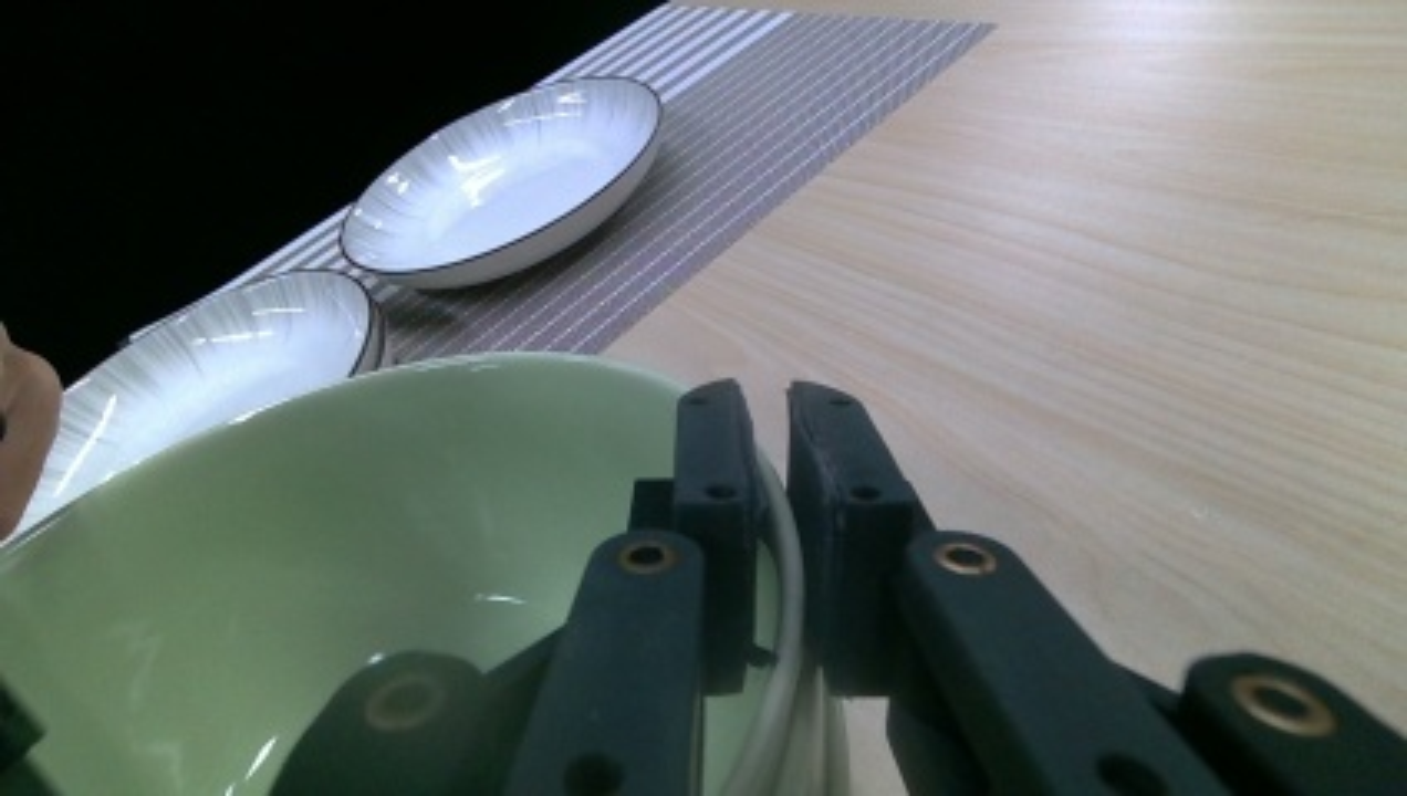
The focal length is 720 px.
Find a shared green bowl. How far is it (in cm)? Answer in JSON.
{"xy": [373, 522], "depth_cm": 17.4}
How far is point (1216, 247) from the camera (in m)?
0.234
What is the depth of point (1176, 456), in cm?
18.9
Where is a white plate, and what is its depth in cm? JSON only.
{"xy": [516, 180], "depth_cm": 43.5}
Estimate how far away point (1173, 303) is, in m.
0.223
